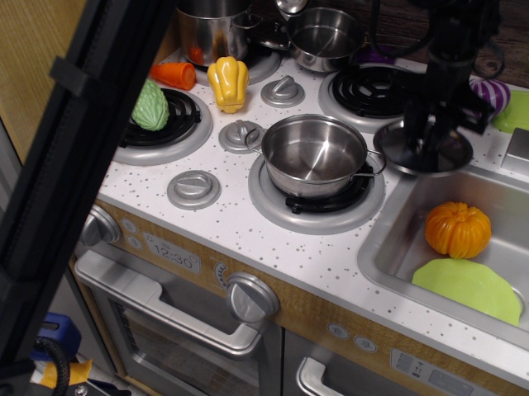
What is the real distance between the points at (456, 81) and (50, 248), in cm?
37.9
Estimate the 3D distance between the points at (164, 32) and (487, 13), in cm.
30.8
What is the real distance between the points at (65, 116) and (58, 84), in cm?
1.3
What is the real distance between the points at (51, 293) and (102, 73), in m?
0.089
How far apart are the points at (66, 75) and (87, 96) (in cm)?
1.4
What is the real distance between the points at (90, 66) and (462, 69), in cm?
36.5
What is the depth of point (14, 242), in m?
0.180
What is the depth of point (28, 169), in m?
0.178
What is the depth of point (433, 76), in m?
0.452
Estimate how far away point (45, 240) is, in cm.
17.9
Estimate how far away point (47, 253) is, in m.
0.183
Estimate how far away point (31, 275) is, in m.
0.183
